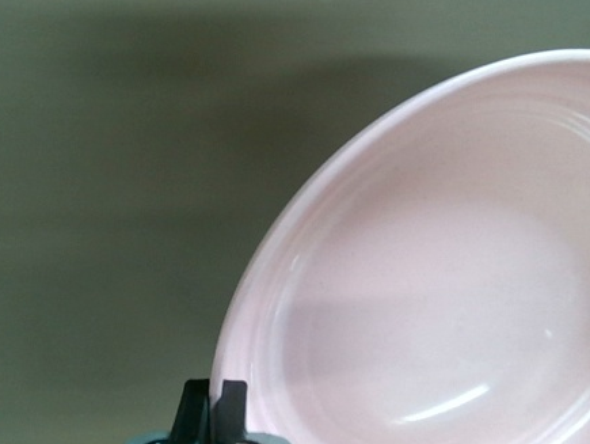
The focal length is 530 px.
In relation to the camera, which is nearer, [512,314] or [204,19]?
[512,314]

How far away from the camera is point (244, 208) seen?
28.7 centimetres

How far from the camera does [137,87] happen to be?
0.25 meters

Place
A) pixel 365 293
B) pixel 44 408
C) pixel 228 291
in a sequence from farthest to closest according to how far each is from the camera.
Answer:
1. pixel 44 408
2. pixel 228 291
3. pixel 365 293

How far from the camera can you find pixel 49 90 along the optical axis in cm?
24.1

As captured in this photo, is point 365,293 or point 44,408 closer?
point 365,293

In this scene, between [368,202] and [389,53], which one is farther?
[389,53]

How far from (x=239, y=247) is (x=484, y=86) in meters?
0.20

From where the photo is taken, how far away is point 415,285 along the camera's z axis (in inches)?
5.91

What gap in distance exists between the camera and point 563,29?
0.27 metres

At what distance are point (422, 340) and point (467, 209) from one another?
0.139 ft

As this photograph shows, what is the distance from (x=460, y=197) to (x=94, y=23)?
0.602 feet

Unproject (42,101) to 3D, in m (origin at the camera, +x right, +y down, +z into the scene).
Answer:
(-0.122, -0.059, 0.243)

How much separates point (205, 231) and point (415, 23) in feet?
0.50

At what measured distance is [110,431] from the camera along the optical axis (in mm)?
350

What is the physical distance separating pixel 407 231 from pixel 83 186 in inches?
7.43

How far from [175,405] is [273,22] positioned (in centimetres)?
24.9

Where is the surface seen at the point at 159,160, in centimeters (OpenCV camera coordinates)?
(-7.0, -3.2, 26.7)

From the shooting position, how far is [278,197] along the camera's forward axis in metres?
0.29

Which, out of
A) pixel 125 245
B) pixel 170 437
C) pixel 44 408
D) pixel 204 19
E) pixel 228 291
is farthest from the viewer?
pixel 44 408

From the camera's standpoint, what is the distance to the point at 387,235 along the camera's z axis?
140mm

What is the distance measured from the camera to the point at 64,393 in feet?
1.08

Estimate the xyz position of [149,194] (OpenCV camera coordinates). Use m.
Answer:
(-0.078, -0.015, 0.275)
